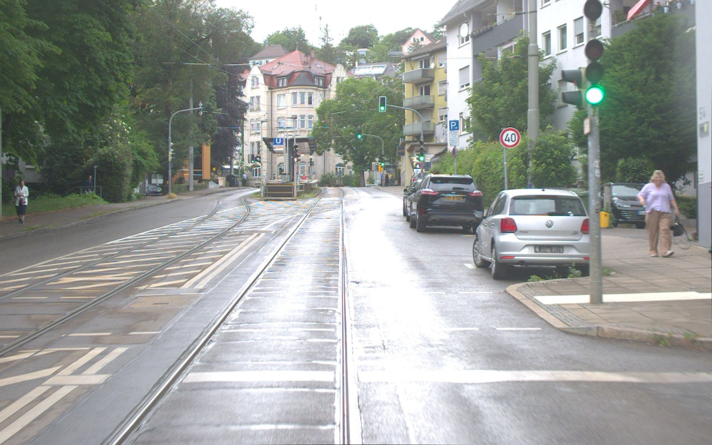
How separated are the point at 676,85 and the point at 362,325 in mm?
31306

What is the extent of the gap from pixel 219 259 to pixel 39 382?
16.6 meters

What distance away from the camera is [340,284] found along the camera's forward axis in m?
20.3

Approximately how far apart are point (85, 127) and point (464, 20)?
28.6 m

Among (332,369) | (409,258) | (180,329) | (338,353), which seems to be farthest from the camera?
(409,258)

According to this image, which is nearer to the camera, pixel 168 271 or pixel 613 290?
pixel 613 290

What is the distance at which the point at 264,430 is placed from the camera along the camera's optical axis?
848 centimetres

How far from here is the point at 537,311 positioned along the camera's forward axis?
16.2m

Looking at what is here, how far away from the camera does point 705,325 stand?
1417 cm

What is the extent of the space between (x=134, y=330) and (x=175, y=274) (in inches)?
332

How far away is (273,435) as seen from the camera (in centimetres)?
840

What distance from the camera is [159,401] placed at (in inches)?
389

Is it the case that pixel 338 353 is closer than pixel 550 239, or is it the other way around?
pixel 338 353

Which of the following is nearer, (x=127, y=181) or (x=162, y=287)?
(x=162, y=287)

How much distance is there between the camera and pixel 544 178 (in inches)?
1745

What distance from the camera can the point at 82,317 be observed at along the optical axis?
54.1ft

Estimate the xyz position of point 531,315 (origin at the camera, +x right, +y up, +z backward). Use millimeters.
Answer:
(2236, -1221, -16011)

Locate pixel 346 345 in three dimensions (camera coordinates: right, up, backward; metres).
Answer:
(-0.07, -1.31, -13.12)

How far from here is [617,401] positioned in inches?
384

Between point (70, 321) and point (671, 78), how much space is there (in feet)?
108

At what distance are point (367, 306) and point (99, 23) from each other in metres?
31.2

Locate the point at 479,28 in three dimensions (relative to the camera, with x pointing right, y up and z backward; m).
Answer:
(7.75, 11.55, -78.08)

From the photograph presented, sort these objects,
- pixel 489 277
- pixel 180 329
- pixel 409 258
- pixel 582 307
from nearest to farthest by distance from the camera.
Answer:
1. pixel 180 329
2. pixel 582 307
3. pixel 489 277
4. pixel 409 258
